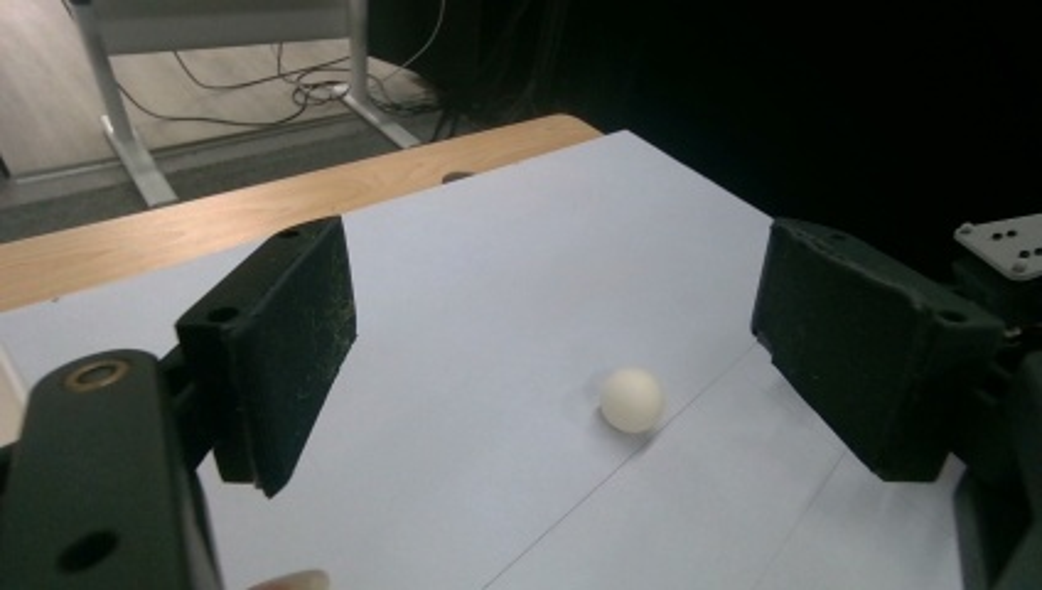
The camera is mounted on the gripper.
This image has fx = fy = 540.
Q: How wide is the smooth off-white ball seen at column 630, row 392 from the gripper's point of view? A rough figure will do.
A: ~4 cm
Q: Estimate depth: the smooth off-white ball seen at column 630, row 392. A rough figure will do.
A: ~32 cm
